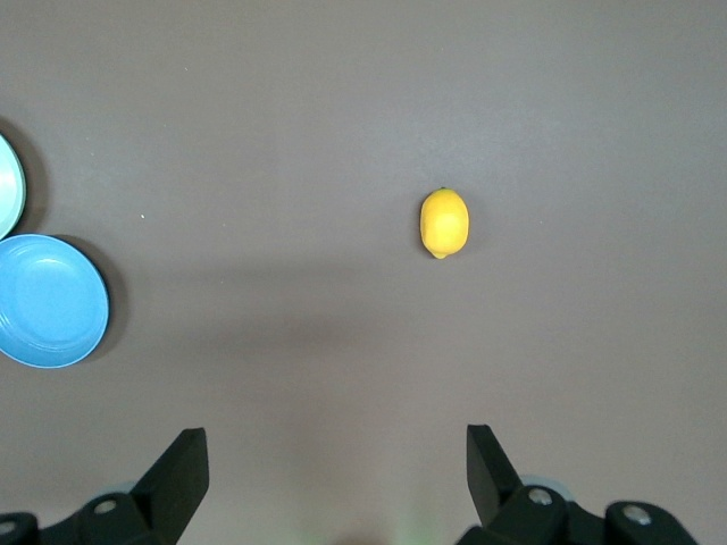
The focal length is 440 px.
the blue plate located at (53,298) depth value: 63 centimetres
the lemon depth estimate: 55 centimetres
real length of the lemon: 9 centimetres
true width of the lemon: 6 centimetres
